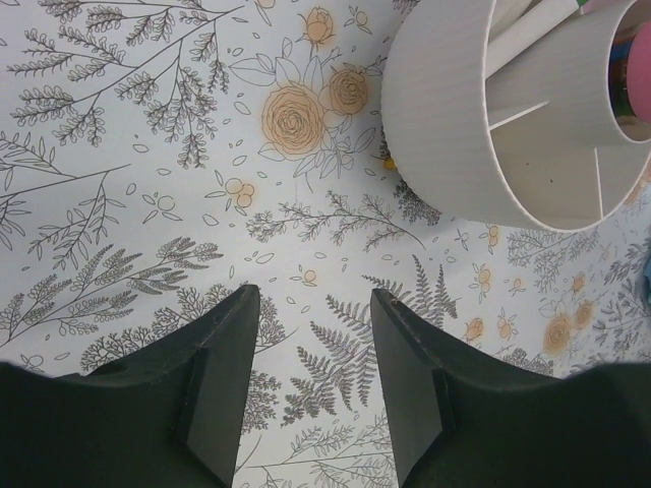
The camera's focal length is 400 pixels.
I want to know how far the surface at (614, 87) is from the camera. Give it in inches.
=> Around 6.5 inches.
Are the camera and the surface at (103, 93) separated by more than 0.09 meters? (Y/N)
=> Y
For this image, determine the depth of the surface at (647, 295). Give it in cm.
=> Depth: 44.7 centimeters.
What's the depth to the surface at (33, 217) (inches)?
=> 7.1 inches or so.
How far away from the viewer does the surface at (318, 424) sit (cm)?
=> I'd say 27.0 centimeters.
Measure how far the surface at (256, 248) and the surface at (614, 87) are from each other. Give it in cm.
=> I'd say 18.6 centimeters.
